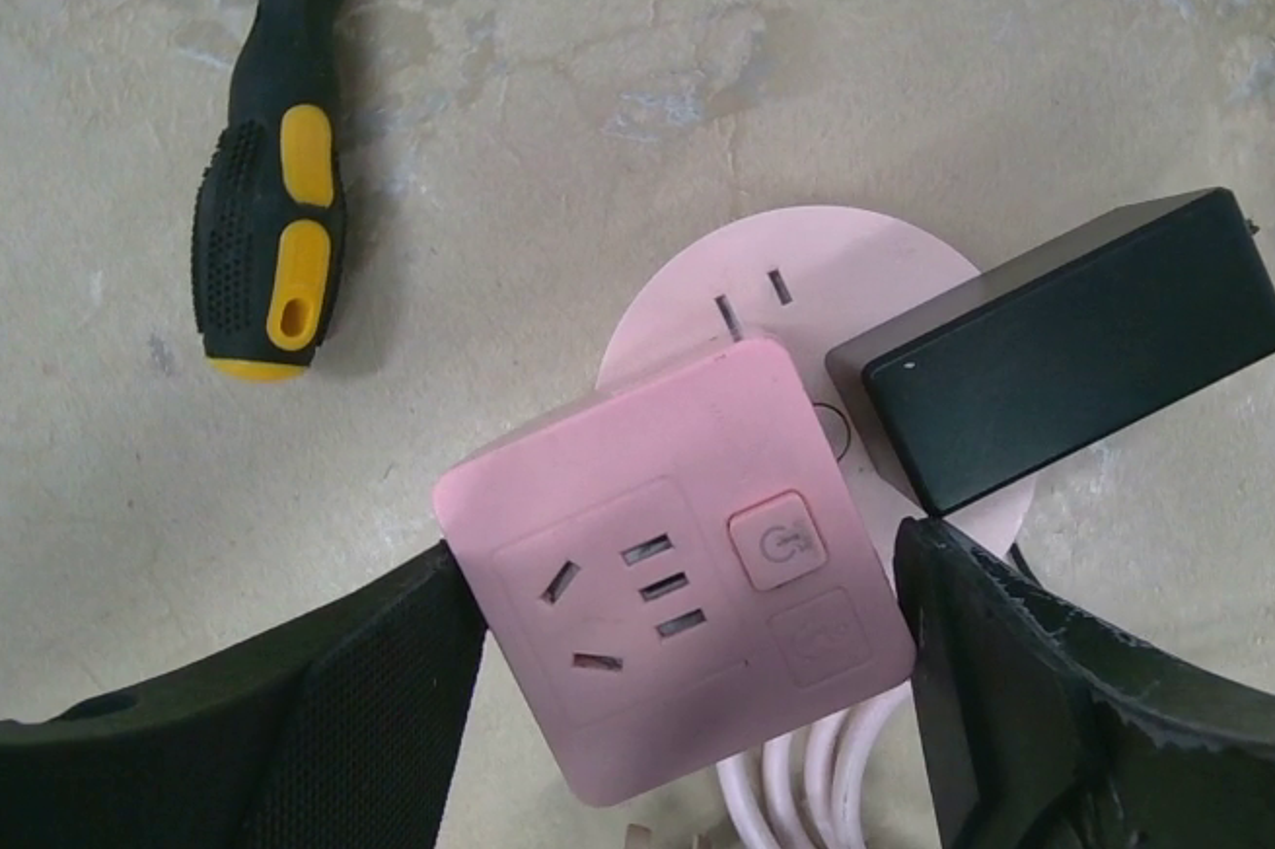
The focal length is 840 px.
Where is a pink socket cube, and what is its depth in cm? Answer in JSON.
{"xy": [662, 544], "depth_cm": 12.1}
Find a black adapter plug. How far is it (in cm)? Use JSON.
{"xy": [1131, 310], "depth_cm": 13.7}
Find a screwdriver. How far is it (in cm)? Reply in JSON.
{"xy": [267, 242], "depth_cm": 17.8}
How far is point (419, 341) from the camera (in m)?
0.21
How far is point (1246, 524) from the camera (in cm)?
21.7
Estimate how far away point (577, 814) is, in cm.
22.1
